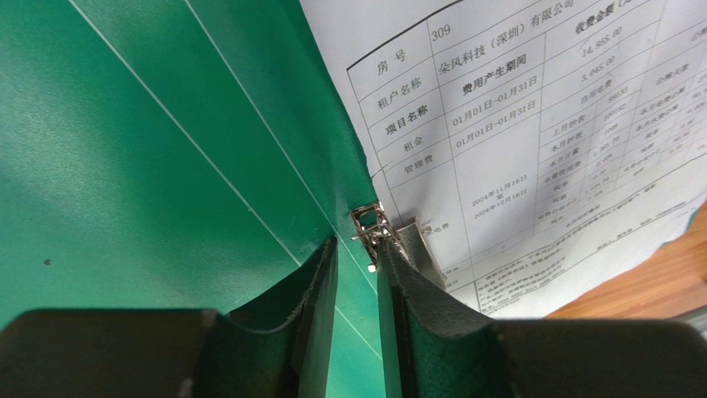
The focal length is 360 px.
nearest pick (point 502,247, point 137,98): point 137,98
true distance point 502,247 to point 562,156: 2.3 inches
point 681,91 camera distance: 6.4 inches
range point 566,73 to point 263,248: 5.2 inches
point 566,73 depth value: 5.2 inches
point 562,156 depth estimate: 6.3 inches
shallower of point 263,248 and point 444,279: point 263,248
